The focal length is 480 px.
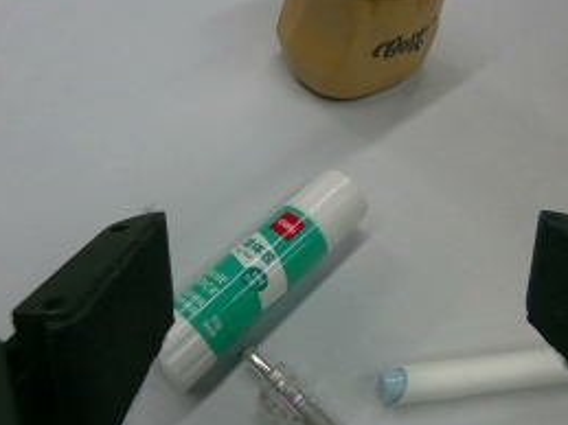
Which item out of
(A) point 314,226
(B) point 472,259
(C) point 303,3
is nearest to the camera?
(A) point 314,226

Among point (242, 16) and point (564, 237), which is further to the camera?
point (242, 16)

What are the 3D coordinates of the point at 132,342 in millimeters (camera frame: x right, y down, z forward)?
(-25, 22, 82)

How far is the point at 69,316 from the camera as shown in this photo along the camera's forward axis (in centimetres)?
6.5

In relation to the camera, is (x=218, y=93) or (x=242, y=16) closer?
(x=218, y=93)

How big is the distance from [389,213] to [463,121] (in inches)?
3.03

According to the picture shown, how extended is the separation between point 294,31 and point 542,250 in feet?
0.593

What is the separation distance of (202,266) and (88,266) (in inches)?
4.51

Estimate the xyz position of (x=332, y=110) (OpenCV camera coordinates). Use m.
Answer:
(0.026, -0.053, 0.247)

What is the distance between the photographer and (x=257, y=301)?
16.3cm

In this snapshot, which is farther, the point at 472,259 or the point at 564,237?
the point at 472,259

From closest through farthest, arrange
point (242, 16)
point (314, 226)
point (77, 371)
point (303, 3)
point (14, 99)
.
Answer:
1. point (77, 371)
2. point (314, 226)
3. point (303, 3)
4. point (14, 99)
5. point (242, 16)

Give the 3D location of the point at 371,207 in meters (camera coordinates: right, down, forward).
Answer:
(0.039, -0.003, 0.211)

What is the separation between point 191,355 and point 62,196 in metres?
0.102

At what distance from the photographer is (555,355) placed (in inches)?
6.42

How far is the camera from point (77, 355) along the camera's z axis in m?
0.066

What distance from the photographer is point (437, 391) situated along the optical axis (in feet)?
0.515

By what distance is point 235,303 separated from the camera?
0.159 meters

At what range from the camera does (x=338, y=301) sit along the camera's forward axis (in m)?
0.184

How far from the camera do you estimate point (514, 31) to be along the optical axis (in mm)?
296

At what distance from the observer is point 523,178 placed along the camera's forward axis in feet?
0.732

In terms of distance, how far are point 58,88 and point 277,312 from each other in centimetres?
16.7

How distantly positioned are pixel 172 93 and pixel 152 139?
33 mm
